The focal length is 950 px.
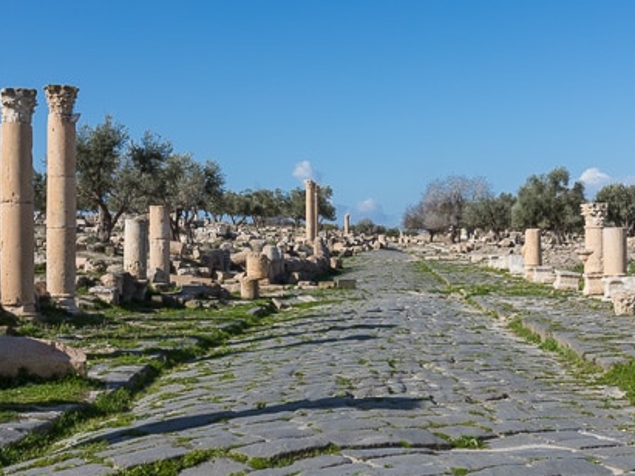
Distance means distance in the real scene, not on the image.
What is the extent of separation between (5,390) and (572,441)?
5834 millimetres

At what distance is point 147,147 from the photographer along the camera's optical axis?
4552cm

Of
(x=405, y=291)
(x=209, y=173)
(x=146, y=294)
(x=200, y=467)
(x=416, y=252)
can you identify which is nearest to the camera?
(x=200, y=467)

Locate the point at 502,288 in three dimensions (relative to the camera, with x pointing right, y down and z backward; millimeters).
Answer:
(5622, 1524, -28655)

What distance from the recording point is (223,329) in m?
17.0

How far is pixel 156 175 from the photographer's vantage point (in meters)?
45.3

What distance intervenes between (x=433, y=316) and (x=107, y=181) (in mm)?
25008

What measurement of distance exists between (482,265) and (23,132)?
34242 millimetres

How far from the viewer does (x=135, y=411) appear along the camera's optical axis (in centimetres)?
934

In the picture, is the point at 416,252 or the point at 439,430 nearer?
the point at 439,430

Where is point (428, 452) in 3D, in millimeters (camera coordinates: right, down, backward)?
(818, 1574, -6939)

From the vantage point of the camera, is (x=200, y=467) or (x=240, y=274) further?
(x=240, y=274)

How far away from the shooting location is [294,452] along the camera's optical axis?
6.87m

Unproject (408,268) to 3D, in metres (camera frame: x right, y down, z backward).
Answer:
(4.29, 1.42, -44.66)

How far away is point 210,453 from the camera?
6.92 meters

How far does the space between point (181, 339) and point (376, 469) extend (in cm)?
894

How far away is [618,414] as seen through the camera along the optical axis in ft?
28.2

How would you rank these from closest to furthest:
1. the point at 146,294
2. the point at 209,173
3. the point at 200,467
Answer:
the point at 200,467
the point at 146,294
the point at 209,173

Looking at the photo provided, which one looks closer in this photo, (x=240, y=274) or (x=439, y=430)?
(x=439, y=430)

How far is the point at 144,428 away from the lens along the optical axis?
319 inches

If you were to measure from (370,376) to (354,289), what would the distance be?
18.2 metres

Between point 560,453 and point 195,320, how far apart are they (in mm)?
12317

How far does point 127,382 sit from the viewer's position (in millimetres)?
10689
